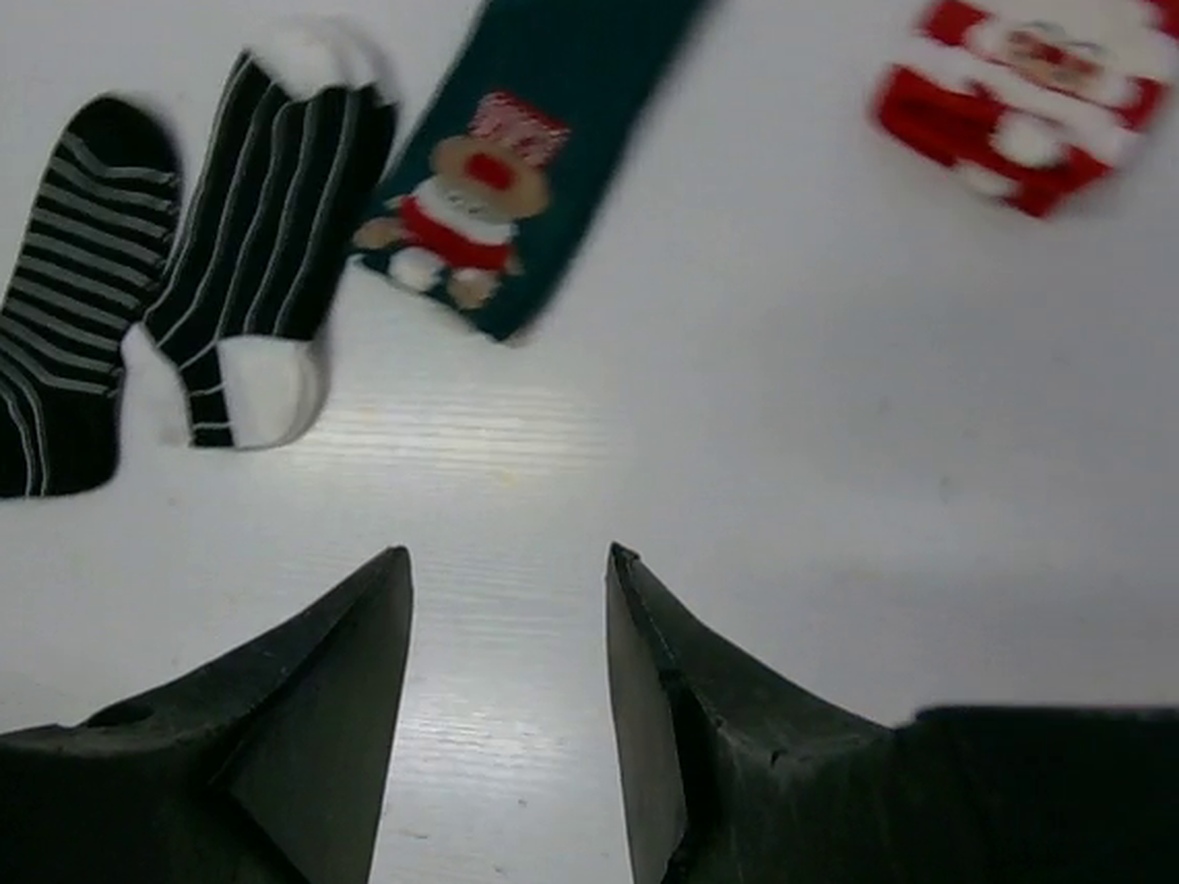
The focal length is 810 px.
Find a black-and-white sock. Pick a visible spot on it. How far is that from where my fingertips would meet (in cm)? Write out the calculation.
Where the fingertips would meet: pixel (506, 570), depth ≈ 14.9 cm
Black-and-white sock: pixel (34, 395), depth ≈ 40.5 cm
Ahead = object depth - fingertip depth = 40.5 - 14.9 = 25.6 cm
Right of the fingertips ≈ -24.7 cm
Down from the fingertips ≈ -5.5 cm
Distance = sqrt(ahead^2 + right^2 + down^2) = sqrt(25.6^2 + (-24.7)^2 + (-5.5)^2) = 36.0 cm
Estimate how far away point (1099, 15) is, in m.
0.284
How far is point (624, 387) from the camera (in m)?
0.334
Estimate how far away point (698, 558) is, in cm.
32.5
